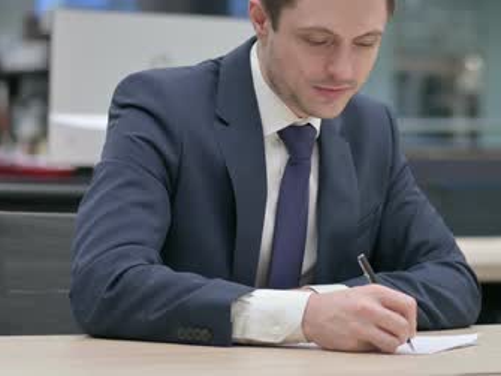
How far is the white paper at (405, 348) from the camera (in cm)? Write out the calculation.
Edge pixels: (288, 346), (477, 334)
Real size ≈ 25.8 cm
Size in the image = √((477 - 288)² + (346 - 334)²) = 189 px
Focal length ≈ 1250 px
Distance = focal length · real size / size in the image = 1250 · 25.8 / 189 = 170.6 cm
